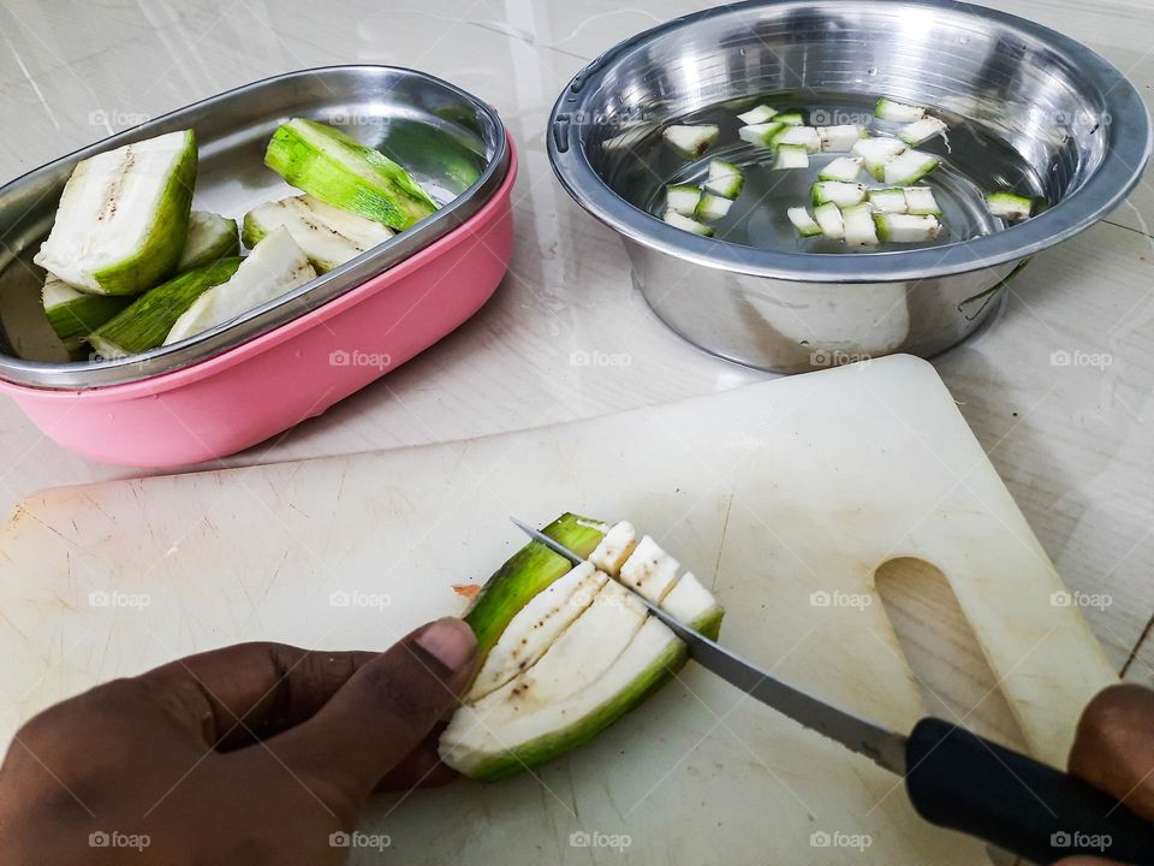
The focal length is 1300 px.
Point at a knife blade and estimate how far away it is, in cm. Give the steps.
Position in the image: (767, 683)
Endpoints: (515, 521), (904, 766)
Size in the image = √((904 − 515)² + (766 − 521)²) = 460 px
Real size ≈ 11.5 cm
Distance from the camera = focal length × real size ÷ size in the image = 1300 × 11.5 ÷ 460 = 32.5 cm
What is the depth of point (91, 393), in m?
0.40
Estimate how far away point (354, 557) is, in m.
0.40
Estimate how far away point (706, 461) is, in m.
0.41
